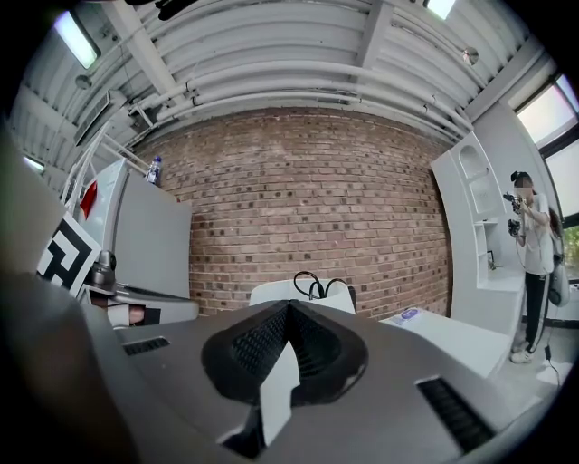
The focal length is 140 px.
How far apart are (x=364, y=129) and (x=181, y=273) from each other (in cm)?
180.7

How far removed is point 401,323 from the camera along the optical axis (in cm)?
52.3

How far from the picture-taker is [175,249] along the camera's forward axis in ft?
2.116

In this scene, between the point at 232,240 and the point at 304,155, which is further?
the point at 304,155

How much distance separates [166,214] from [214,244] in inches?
13.86

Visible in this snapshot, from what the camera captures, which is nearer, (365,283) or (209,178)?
(365,283)

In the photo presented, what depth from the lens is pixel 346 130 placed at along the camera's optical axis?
97.7 cm

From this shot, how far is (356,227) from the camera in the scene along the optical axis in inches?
33.22

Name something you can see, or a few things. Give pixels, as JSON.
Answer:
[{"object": "person", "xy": [531, 244]}]

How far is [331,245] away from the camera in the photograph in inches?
32.60

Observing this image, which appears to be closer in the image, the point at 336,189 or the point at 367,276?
the point at 367,276

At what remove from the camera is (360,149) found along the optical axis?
94.2cm

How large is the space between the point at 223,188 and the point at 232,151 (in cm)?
33.3

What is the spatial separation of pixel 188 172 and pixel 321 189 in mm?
1071

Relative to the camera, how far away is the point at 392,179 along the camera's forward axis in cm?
90.0

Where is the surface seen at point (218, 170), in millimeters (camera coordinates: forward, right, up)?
(921, -547, 464)

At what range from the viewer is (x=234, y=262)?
81.6cm

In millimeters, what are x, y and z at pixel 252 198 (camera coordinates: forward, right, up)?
(881, -251, 226)
